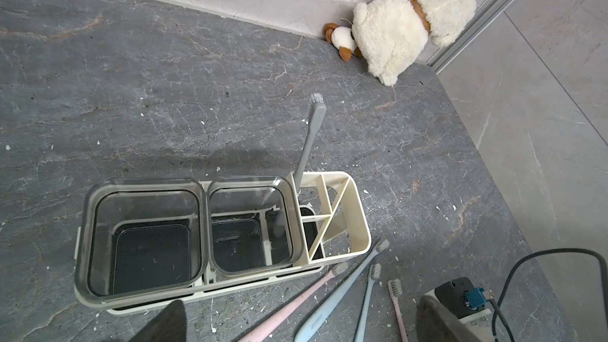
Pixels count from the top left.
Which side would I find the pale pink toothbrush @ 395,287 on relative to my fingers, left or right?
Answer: right
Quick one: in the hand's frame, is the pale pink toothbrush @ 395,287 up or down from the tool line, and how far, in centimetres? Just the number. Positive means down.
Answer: 22.3
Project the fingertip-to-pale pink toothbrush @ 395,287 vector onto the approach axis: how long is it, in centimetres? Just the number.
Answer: 19.9
